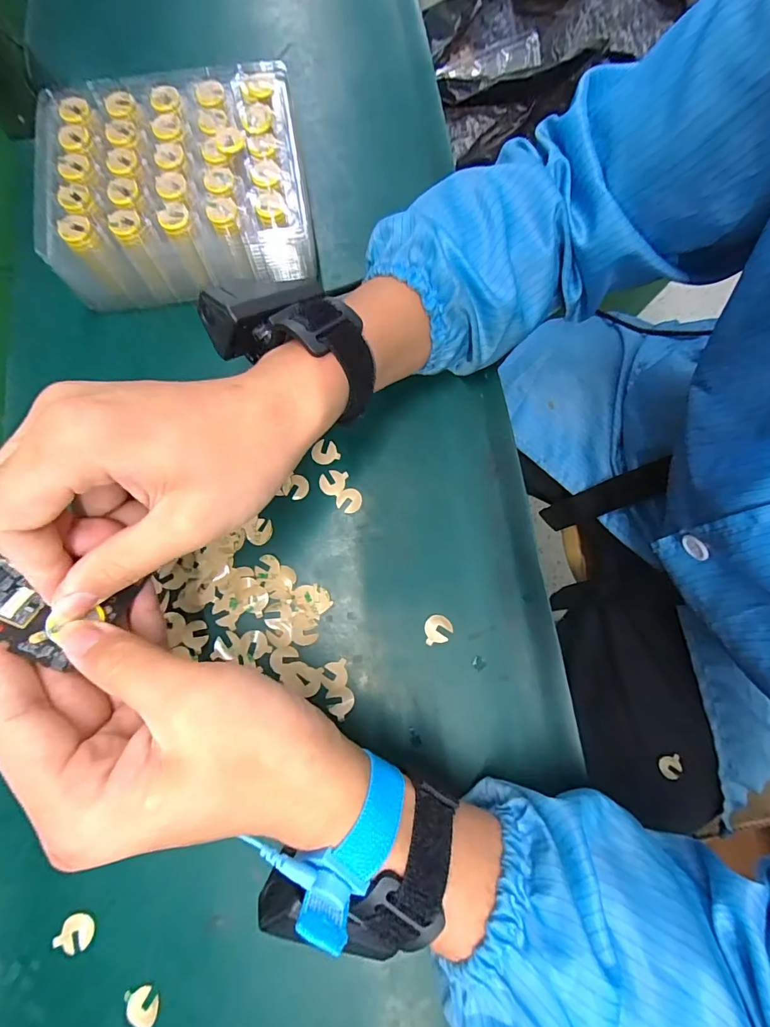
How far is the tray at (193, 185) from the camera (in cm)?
31.2
